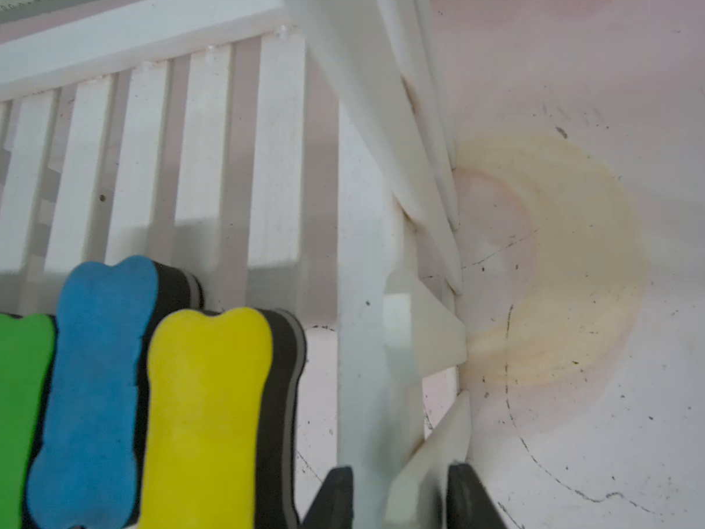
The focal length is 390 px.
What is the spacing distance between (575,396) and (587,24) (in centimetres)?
22.3

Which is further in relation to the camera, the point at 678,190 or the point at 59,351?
the point at 678,190

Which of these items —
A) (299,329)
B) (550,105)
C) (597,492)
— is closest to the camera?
(299,329)

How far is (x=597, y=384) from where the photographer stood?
202 mm

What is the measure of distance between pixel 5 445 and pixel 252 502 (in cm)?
8.3

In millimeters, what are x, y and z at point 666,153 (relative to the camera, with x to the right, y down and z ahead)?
(186, -61, 212)

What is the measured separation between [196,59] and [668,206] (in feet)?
0.824

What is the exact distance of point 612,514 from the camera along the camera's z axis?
188 millimetres

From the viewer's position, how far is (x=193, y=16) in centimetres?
16.0

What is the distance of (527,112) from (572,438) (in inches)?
7.37

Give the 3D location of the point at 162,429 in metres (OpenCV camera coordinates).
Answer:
(-0.050, 0.041, 0.112)

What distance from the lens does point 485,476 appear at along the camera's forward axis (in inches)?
8.37

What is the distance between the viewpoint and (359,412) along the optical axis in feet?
0.323

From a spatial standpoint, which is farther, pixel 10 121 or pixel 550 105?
pixel 550 105

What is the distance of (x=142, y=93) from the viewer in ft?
0.559

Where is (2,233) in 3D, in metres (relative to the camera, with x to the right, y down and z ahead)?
(-0.145, -0.012, 0.181)

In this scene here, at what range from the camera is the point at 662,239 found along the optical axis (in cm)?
20.4

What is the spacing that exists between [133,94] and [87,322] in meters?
0.093

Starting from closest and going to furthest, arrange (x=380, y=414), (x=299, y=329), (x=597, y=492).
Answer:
(x=380, y=414), (x=299, y=329), (x=597, y=492)

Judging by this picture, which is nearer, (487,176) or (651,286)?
(651,286)

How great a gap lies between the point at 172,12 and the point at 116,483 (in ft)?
0.518

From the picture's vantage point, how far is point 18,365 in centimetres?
13.3

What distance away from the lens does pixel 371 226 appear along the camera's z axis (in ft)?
0.387
